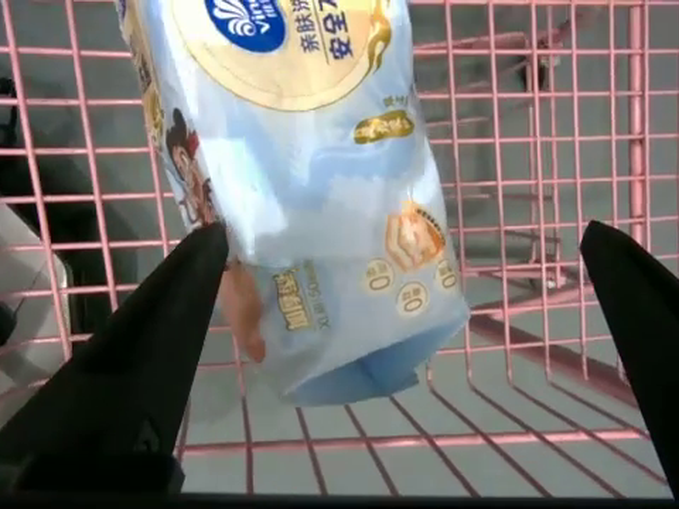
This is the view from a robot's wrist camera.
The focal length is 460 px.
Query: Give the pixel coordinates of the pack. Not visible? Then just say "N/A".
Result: (311, 212)
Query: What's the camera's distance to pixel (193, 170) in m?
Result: ~0.150 m.
